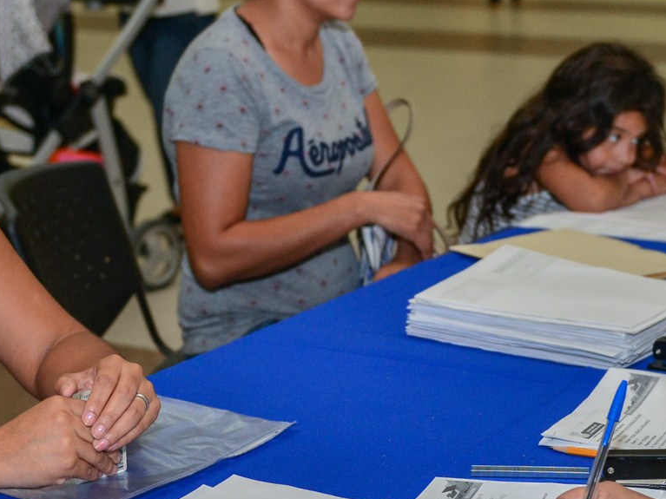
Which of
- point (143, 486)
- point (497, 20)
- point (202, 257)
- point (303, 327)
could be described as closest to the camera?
point (143, 486)

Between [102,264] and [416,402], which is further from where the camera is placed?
[102,264]

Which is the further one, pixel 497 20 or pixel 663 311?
pixel 497 20

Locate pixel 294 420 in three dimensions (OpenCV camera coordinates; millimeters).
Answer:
(-44, 199, 1515)

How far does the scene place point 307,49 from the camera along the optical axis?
2.54m

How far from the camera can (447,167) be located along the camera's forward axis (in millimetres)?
5538

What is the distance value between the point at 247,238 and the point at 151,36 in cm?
264

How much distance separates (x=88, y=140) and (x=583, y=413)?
10.2 ft

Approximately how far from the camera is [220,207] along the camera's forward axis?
7.65 ft

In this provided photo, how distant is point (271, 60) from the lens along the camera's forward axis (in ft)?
8.01

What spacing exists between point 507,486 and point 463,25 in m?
8.55

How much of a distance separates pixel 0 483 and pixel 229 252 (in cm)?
108

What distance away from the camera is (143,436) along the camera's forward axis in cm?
145

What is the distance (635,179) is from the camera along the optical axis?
107 inches

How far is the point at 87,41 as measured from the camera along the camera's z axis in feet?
30.9

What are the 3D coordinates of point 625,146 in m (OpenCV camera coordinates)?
(0.59, -0.21, 2.63)

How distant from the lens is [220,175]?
233 cm

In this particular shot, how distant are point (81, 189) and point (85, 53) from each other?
670 cm

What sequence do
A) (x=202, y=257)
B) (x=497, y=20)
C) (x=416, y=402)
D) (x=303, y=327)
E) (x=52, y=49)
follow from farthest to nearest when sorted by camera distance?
1. (x=497, y=20)
2. (x=52, y=49)
3. (x=202, y=257)
4. (x=303, y=327)
5. (x=416, y=402)

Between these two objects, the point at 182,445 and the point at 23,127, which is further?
the point at 23,127

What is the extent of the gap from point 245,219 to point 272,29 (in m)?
0.36

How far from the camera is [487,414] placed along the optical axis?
1529mm

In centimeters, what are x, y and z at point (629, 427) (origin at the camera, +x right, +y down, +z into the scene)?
(34, 20, 148)
